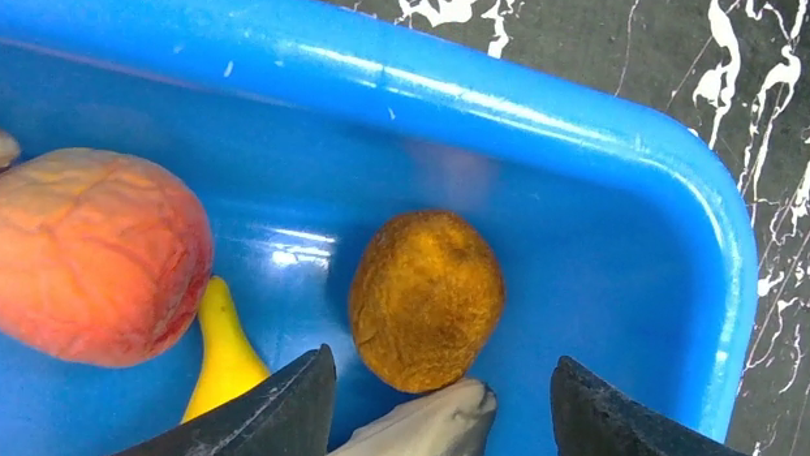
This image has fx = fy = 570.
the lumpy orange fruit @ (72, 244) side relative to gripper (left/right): left
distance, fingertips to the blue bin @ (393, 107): 7 cm
